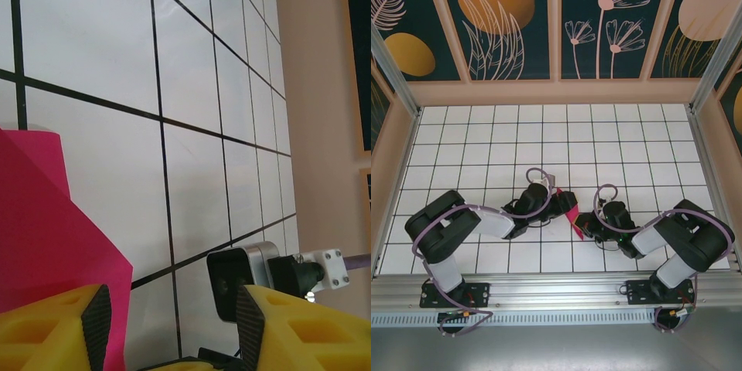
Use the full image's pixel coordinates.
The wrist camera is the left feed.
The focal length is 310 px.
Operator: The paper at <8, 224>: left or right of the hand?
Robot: Left!
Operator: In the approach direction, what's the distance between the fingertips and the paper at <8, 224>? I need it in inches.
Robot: 0.8 inches in the pointing direction.
